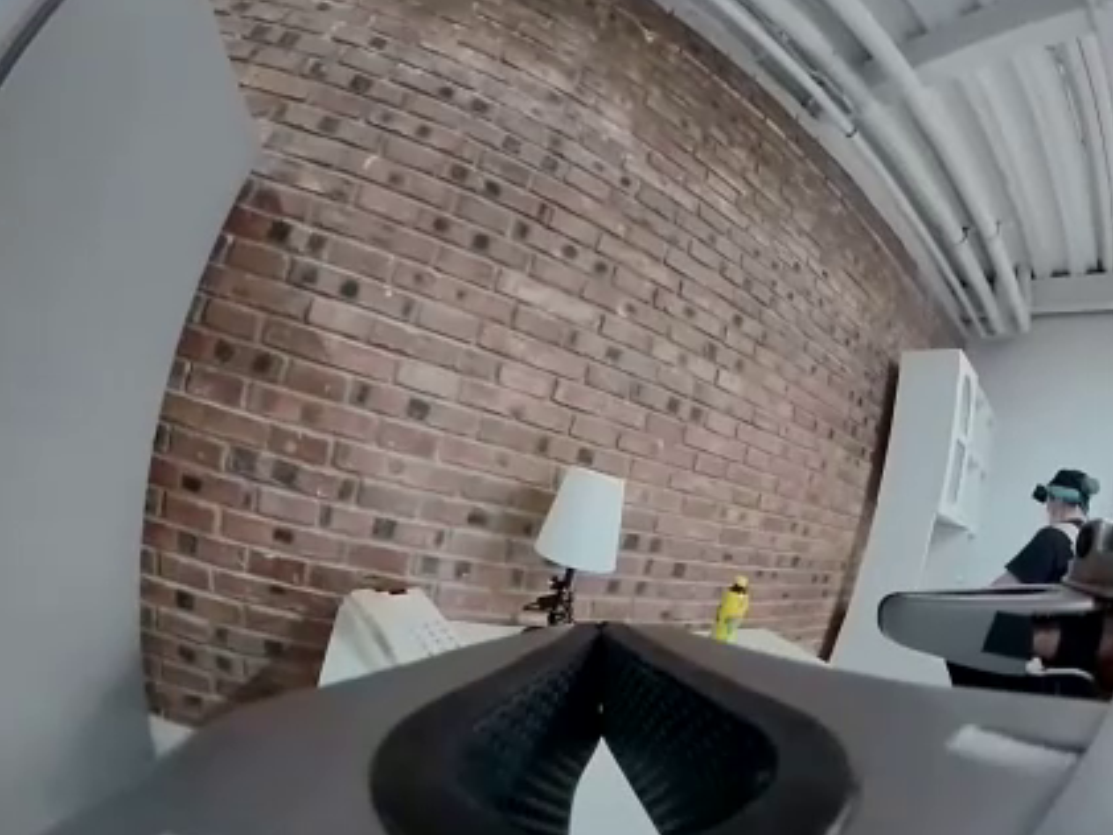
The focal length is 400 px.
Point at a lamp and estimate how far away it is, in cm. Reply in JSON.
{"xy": [585, 524], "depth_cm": 69.3}
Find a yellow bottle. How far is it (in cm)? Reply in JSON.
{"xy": [736, 601], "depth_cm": 89.4}
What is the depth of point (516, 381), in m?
0.790
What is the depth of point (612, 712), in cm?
9.4
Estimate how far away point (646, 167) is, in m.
0.902
